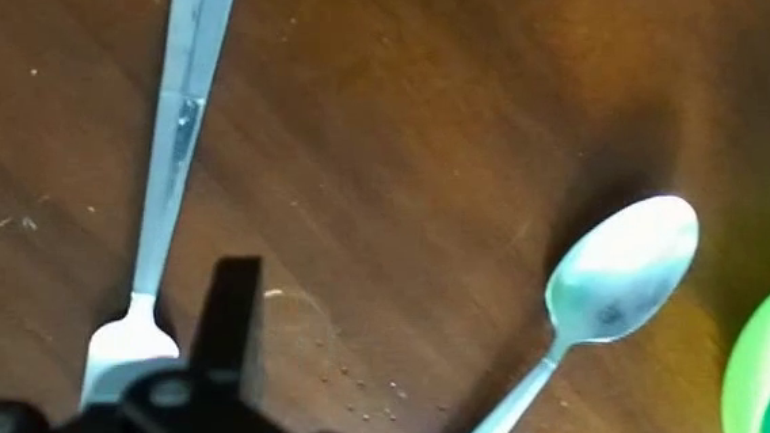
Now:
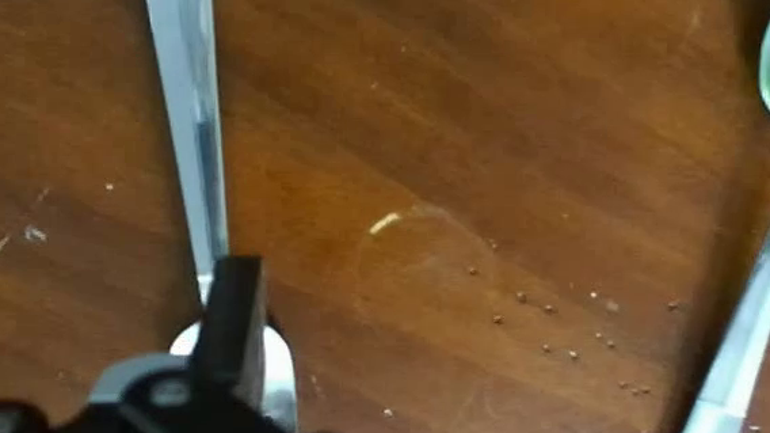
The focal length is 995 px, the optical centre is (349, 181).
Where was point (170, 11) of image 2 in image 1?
[172, 109]
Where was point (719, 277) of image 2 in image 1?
[477, 398]
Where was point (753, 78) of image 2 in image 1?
[544, 283]
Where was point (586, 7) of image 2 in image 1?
[453, 199]
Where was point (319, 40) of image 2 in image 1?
[267, 160]
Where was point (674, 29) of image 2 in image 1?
[506, 232]
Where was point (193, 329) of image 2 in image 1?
[116, 322]
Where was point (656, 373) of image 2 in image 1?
out of view
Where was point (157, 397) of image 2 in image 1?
on the gripper
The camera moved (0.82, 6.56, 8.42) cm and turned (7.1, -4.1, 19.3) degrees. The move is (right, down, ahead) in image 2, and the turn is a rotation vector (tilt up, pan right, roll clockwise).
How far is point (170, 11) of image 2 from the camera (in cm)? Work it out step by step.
Match in image 1: (172, 109)
Lens distortion: small
Corrected for the turn = (172, 109) rotated by (-7.1, 4.1, -19.3) degrees = (250, 281)
Shift in y = 281 − 11 = 270 px
Pixels from centre = 281 − 181 = 100 px
Depth = (focal length × move down − pixels from centre × move ahead) / shift = (995 × 6.56 − 100 × 8.42) / 270 = (6527.2 − 842) / 270 = 5685.2 / 270 = 21.1 cm
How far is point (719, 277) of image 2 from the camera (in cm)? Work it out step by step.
Match in image 1: (477, 398)
Lens distortion: small
Corrected for the turn = (477, 398) rotated by (-7.1, 4.1, -19.3) degrees = (644, 463)
Shift in y = 463 − 277 = 186 px
Pixels from centre = 463 − 181 = 282 px
Depth = (focal length × move down − pixels from centre × move ahead) / shift = (995 × 6.56 − 282 × 8.42) / 186 = (6527.2 − 2374.44) / 186 = 4152.76 / 186 = 22.3 cm
